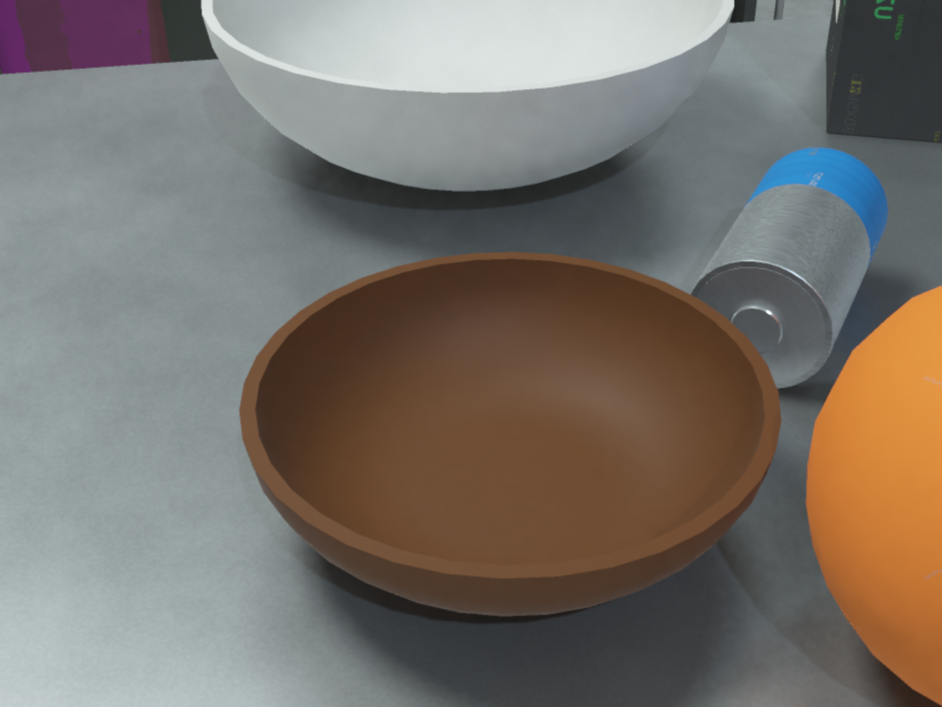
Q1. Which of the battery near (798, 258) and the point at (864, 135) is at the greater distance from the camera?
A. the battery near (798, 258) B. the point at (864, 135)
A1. B

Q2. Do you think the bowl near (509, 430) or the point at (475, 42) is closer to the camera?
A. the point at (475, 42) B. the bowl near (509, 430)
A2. B

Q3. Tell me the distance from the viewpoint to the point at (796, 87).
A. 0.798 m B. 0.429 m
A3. B

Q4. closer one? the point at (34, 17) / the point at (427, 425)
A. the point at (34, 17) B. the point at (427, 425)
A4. B

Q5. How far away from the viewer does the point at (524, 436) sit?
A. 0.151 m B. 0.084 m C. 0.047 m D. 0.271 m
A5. D

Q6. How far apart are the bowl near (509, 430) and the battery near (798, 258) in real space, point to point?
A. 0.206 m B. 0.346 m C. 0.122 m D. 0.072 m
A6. D

